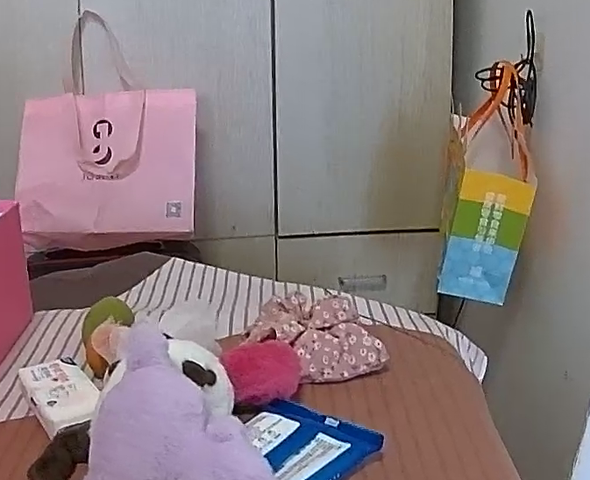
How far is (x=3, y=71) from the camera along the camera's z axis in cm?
110.1

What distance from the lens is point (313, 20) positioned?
1.169m

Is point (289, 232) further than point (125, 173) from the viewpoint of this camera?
Yes

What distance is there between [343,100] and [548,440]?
713 mm

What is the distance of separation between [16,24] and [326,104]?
23.57 inches

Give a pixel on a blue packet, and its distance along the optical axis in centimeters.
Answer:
(317, 456), 35.0 centimeters

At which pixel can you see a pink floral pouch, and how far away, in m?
(335, 338), 0.468 m

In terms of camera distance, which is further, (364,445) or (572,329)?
(572,329)

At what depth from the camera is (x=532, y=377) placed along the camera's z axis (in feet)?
2.989

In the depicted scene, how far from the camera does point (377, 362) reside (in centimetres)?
46.8

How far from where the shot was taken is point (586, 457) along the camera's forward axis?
74.0 cm

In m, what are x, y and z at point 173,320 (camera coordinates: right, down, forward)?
(-0.083, 0.054, 0.439)

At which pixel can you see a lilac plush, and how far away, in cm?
(168, 439), 29.0 cm

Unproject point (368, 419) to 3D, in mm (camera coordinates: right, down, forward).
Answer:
(49, 118, 420)

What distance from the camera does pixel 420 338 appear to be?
54.1cm

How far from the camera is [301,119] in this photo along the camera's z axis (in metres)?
1.221

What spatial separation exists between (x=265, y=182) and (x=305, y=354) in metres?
0.813

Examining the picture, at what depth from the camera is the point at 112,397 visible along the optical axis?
1.015 feet

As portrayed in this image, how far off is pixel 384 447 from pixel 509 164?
613mm

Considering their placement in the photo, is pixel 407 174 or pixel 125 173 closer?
pixel 125 173
